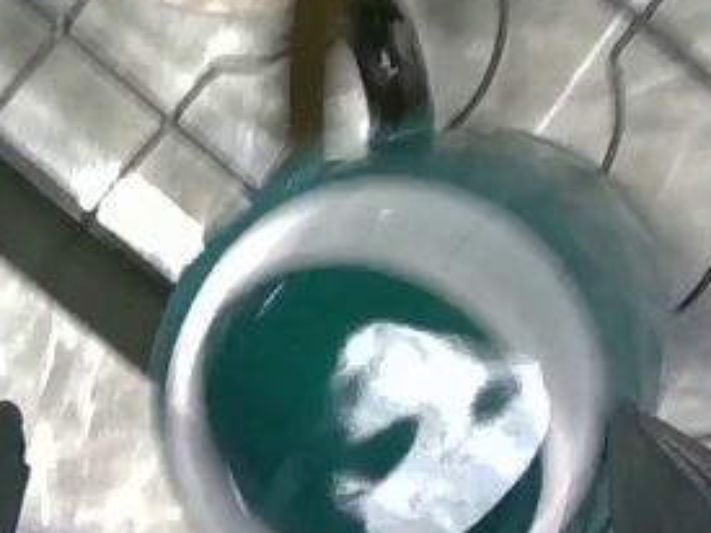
1. How far is the surface at [96, 228] away from the surface at [456, 381]?
A. 13 cm
B. 9 cm
C. 6 cm
A
2. Order the surface at [270, 161] and the surface at [45, 285] by distance to the camera: which is closest?
A. the surface at [45, 285]
B. the surface at [270, 161]
A
3. distance camera the surface at [303, 391]
A. 15 cm
B. 155 cm
C. 72 cm
D. 33 cm
A
4. does the camera sit more than 8 cm from the surface at [456, 381]
A. Yes
B. No
A
5. What depth does the camera see the surface at [117, 373] at?
A. 30 cm
B. 20 cm
A
6. I want to know how far the surface at [303, 391] is from the surface at [45, 285].
A. 4 cm
B. 3 cm
C. 6 cm
D. 9 cm
D
7. Which is the more distant of the surface at [652, 464] and the surface at [96, 228]?
A. the surface at [96, 228]
B. the surface at [652, 464]
A
